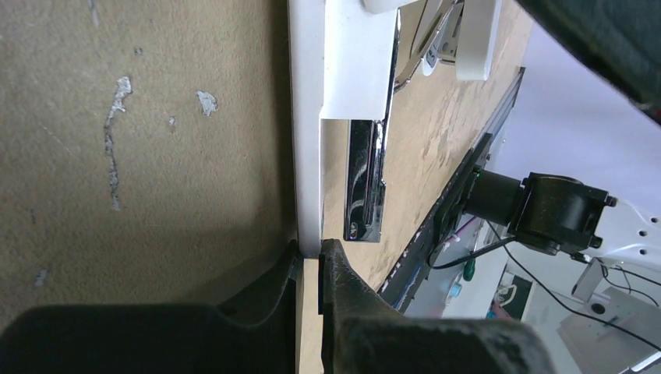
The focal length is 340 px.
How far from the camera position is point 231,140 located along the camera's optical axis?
0.328 feet

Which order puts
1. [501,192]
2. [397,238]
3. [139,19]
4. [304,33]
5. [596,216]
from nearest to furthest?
1. [139,19]
2. [304,33]
3. [397,238]
4. [596,216]
5. [501,192]

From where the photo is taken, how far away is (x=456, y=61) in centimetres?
17.6

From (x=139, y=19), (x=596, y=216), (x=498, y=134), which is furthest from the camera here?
(x=498, y=134)

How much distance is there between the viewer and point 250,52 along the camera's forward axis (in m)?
0.10

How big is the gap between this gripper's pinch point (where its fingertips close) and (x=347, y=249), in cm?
6.1

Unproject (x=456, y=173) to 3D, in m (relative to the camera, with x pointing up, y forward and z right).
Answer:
(0.021, 0.412, 0.149)

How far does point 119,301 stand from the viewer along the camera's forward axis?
0.09 meters

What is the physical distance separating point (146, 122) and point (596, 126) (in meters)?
0.72

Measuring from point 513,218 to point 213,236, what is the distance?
1.292 feet

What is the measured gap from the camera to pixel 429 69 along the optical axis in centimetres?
19.7

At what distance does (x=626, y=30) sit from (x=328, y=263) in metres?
0.09

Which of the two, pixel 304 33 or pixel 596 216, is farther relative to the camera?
pixel 596 216

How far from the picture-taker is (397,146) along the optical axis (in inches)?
8.54

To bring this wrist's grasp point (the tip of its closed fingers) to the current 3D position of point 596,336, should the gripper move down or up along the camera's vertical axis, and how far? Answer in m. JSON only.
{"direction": "down", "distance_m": 0.278}

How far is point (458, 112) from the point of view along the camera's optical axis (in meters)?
0.33

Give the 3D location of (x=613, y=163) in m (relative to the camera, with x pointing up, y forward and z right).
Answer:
(0.049, 0.597, 0.500)

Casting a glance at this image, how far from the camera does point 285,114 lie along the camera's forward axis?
11.6cm

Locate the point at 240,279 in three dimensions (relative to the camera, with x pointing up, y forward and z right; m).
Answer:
(-0.034, 0.127, -0.036)

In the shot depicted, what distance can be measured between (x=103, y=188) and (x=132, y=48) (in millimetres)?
31

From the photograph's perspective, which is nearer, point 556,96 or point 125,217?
point 125,217

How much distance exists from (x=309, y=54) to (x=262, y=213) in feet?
0.20

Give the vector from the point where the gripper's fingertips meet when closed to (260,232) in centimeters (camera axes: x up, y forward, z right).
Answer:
(0.9, -2.1, -2.1)

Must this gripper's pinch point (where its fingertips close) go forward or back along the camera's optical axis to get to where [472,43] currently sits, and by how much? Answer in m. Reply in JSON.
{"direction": "forward", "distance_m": 0.022}

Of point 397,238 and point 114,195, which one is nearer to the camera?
point 114,195

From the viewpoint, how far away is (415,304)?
0.43m

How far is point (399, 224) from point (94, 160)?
0.24 meters
